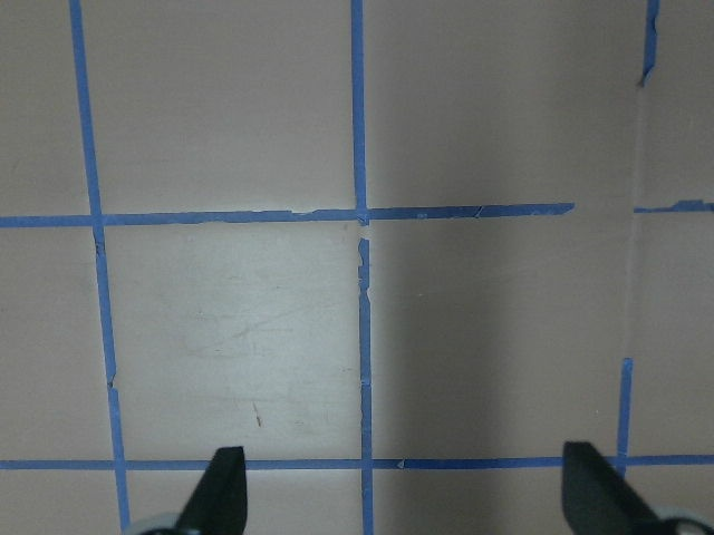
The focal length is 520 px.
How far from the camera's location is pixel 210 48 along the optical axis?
44.1 centimetres

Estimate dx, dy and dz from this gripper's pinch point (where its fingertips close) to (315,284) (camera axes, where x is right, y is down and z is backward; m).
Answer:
(-0.053, -0.044, -0.312)

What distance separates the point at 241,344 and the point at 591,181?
34.7 cm

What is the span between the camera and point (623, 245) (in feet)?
1.50

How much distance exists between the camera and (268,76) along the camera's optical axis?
1.456 ft

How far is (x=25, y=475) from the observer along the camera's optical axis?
511 mm

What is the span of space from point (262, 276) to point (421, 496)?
0.858 ft

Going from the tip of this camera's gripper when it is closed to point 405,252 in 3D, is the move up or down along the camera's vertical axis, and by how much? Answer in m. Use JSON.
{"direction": "up", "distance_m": 0.073}

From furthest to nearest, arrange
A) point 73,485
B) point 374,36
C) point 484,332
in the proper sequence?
point 73,485 → point 484,332 → point 374,36

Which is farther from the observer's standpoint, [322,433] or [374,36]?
[322,433]

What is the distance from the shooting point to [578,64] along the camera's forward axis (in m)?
0.43

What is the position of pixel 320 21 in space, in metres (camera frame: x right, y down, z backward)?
(-0.033, -0.209, -0.435)

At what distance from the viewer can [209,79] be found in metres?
0.45

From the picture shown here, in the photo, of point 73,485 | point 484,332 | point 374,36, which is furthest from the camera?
point 73,485

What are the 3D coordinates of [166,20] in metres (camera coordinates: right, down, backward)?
(-0.164, -0.212, -0.439)

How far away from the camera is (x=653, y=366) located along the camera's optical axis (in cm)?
47.4

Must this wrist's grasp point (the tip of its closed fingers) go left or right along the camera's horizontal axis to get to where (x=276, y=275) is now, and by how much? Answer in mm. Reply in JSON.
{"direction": "left", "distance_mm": 89}

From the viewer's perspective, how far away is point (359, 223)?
46.2 cm

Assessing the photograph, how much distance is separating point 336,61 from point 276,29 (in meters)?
0.06

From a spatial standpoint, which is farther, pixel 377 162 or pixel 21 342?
pixel 21 342

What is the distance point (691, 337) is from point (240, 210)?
42.4 cm

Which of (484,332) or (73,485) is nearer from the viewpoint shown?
(484,332)

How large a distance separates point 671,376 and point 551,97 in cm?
27.6

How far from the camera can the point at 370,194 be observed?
457mm

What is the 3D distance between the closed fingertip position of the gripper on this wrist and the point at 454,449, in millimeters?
360

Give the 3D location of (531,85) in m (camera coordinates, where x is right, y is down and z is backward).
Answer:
(0.145, -0.157, -0.439)

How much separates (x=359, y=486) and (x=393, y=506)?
39 millimetres
